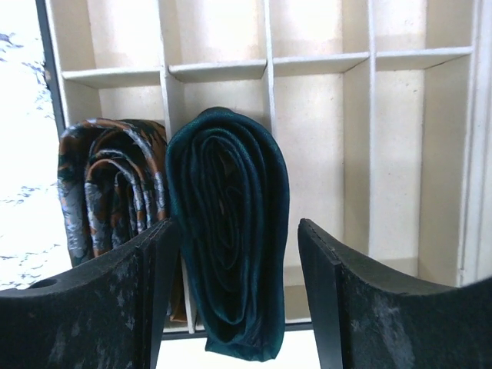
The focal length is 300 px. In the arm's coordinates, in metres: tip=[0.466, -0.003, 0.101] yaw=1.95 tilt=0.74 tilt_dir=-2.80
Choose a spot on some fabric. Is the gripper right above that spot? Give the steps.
Fabric: at (226, 171)
Going straight down, the gripper lands at: (237, 211)
Offset right in the picture ≈ -0.007 m
Offset up in the picture ≈ 0.024 m
Picture right, in the arm's axes = (cos(yaw), sin(yaw)) = (cos(1.95), sin(1.95)) = (-0.370, 0.929)
Picture up, in the arm's axes = (-sin(yaw), cos(yaw)) = (-0.929, -0.370)
Move = offset right × picture right + offset up × picture up = -0.007 × (-0.370, 0.929) + 0.024 × (-0.929, -0.370) = (-0.020, -0.015) m
New position = tip + move = (0.466, -0.003) + (-0.020, -0.015) = (0.446, -0.018) m
Distance to move = √((-0.020)² + (-0.015)²) = 0.025 m
Lined up (within 0.02 m)? 0.025 ≥ 0.02, so no
